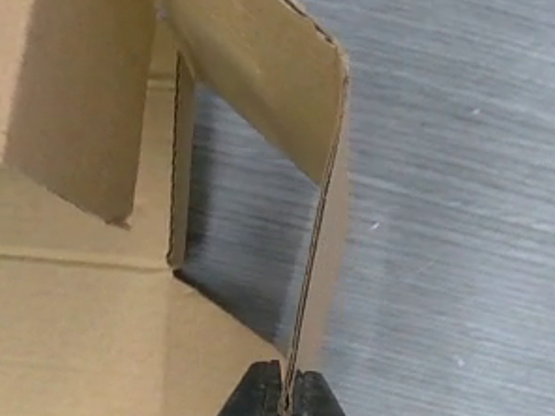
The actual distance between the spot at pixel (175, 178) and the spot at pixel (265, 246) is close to 0.036 m.
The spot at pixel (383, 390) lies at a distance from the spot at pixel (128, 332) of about 0.086 m.
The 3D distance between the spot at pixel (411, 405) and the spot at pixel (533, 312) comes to 0.051 m.
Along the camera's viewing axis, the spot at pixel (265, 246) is 0.242 m out.
